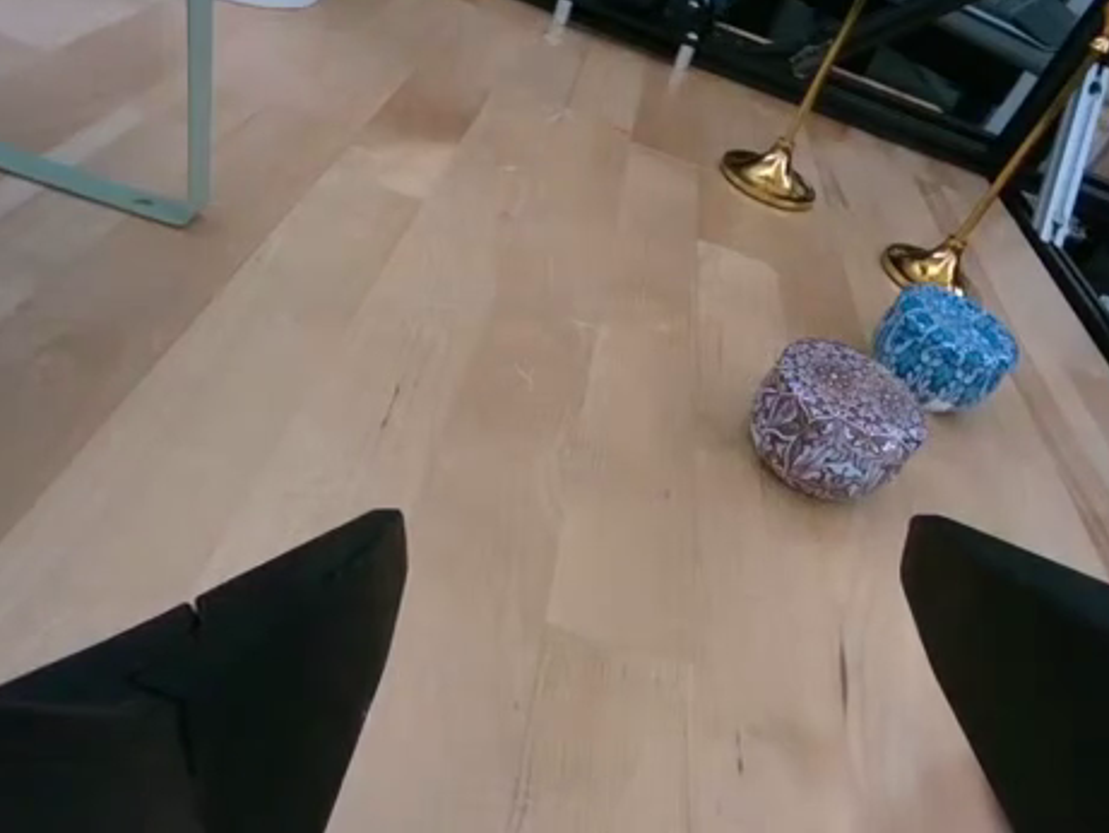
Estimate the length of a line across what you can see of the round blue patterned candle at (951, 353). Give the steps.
Real span ≈ 6.2 cm
Endpoints: (898, 300), (990, 392)
Apparent span = √((990 − 898)² + (392 − 300)²) = 130 px
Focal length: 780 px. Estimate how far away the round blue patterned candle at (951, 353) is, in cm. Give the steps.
Depth = focal length × real span ÷ apparent span = 780 × 6.2 ÷ 130 = 37.2 cm
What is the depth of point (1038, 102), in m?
0.682
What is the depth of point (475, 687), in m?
0.210
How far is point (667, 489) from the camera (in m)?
0.288
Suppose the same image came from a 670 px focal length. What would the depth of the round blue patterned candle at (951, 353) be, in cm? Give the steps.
Depth = focal length × real span ÷ apparent span = 670 × 6.2 ÷ 130 = 32.0 cm
